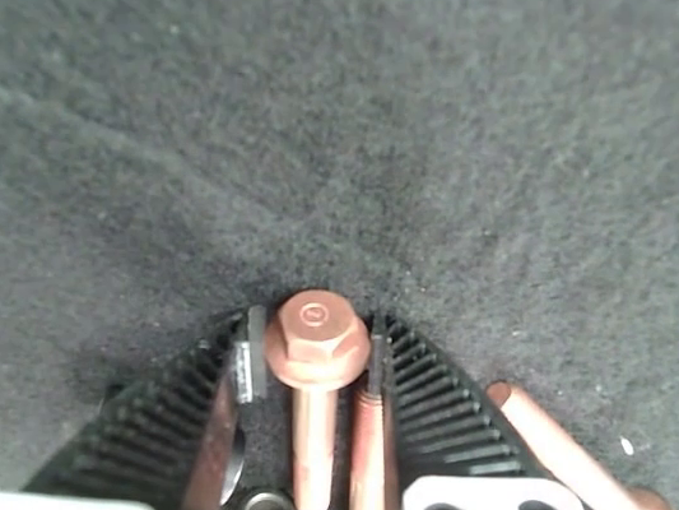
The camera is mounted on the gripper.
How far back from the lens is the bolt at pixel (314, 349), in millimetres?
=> 117
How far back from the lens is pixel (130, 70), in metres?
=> 0.10
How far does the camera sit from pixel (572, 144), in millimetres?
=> 114
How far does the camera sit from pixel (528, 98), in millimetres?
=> 109
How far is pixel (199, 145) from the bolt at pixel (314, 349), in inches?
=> 2
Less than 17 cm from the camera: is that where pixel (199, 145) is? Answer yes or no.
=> yes
